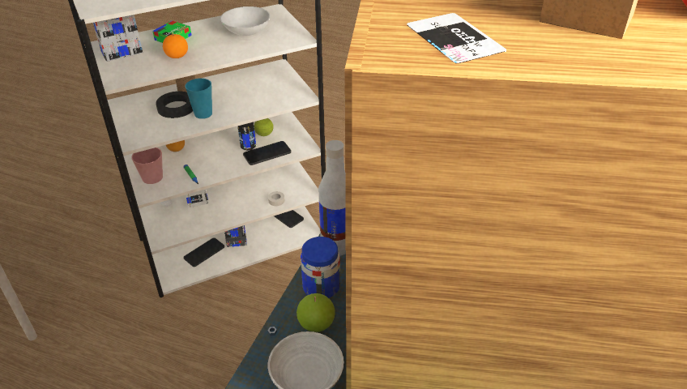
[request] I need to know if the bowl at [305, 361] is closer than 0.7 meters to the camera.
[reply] No
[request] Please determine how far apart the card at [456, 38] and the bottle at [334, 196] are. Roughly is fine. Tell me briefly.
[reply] About 0.54 meters apart.
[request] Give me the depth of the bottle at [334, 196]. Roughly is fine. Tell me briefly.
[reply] Maybe 1.08 meters.
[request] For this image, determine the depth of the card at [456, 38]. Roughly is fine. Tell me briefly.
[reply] Its depth is about 0.57 meters.
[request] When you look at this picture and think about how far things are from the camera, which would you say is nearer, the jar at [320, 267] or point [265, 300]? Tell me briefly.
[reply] Should be the jar at [320, 267].
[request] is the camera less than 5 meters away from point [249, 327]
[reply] Yes
